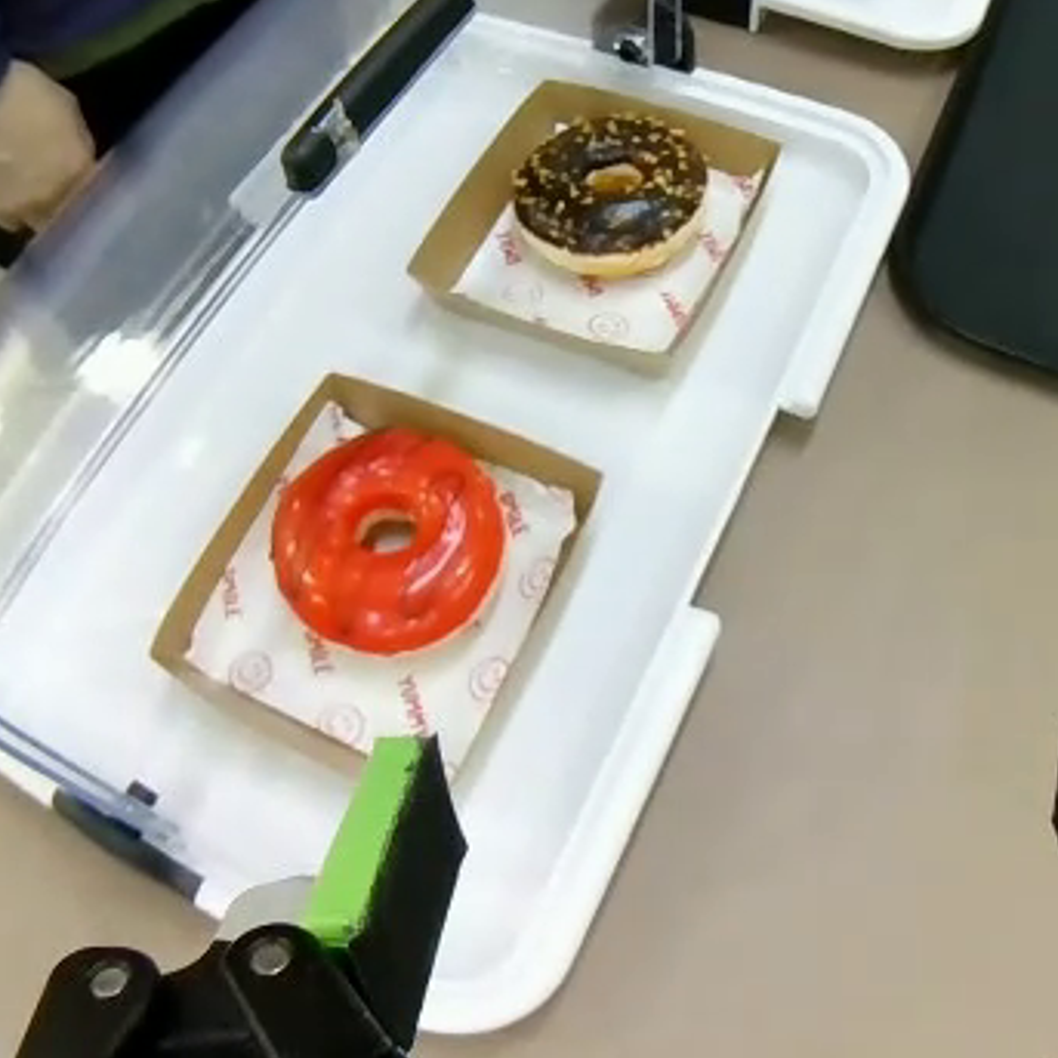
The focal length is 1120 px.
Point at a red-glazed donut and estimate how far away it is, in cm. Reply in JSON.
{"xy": [365, 599], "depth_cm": 39.9}
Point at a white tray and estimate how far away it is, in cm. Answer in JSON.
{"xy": [578, 738], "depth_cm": 40.3}
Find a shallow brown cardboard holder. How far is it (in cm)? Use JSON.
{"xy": [741, 152], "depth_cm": 54.9}
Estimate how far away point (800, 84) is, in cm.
60.7
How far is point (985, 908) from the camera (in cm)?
37.3
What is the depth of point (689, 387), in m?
0.490
